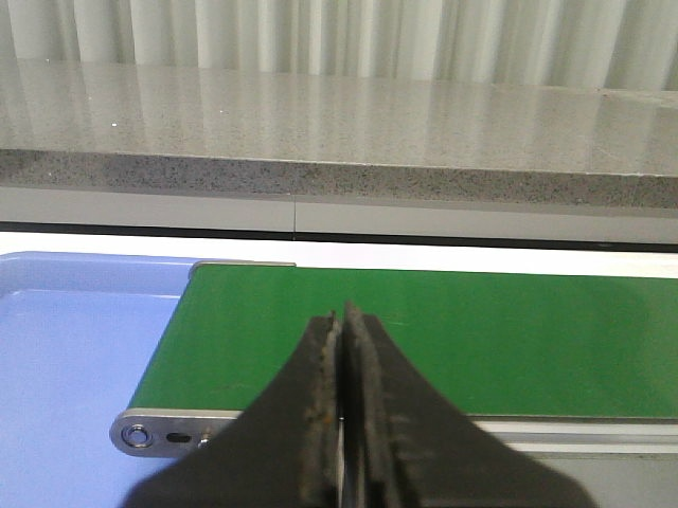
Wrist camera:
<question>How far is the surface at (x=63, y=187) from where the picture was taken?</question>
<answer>0.569 m</answer>
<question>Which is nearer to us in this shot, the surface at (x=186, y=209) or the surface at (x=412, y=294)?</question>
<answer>the surface at (x=412, y=294)</answer>
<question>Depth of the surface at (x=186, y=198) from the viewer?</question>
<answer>0.578 m</answer>
